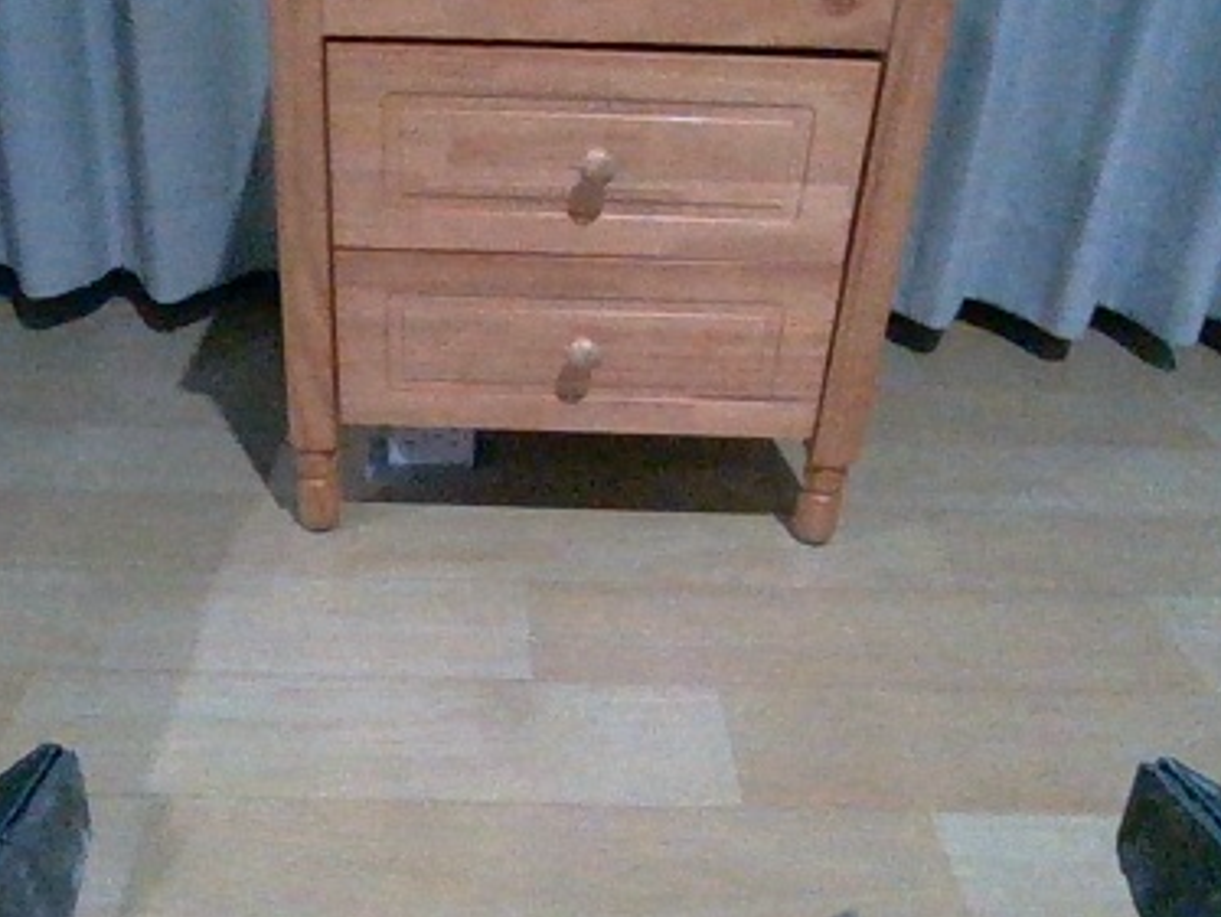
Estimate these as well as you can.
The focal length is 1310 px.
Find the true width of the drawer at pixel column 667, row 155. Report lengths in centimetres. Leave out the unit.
14
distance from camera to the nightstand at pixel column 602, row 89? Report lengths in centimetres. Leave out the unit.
87
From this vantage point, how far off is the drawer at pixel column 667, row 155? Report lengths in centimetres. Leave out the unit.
89
